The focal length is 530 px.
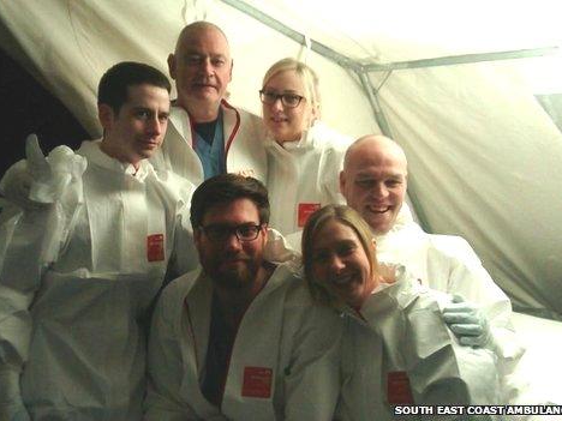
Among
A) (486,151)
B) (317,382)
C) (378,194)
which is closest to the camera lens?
(317,382)

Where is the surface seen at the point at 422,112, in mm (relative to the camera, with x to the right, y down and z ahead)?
(663, -464, 2513)

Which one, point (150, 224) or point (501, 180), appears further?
point (501, 180)

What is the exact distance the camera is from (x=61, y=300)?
135cm

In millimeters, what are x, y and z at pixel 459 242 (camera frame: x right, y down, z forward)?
(568, 104, 1709)

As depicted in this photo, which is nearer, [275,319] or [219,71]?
[275,319]

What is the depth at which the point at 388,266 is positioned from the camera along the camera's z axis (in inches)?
54.9

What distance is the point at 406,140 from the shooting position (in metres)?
2.70

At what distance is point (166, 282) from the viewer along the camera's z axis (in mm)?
1596

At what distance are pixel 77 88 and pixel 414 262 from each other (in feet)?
4.03

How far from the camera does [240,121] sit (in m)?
1.91

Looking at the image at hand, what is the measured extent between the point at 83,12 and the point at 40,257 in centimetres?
92

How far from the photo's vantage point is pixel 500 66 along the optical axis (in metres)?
2.12

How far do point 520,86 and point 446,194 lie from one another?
2.39 ft

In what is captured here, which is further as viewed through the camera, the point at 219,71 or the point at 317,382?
the point at 219,71

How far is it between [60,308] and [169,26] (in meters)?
1.13

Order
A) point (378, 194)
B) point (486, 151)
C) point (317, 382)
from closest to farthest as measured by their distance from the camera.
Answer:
point (317, 382) < point (378, 194) < point (486, 151)

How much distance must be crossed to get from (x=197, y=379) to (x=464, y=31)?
1.48m

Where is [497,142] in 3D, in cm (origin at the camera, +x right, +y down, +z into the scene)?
(96, -30, 238)

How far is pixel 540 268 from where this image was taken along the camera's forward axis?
2.68m

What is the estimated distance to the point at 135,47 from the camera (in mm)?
1886

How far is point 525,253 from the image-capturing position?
2.68 metres

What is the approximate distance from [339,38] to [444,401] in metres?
1.59
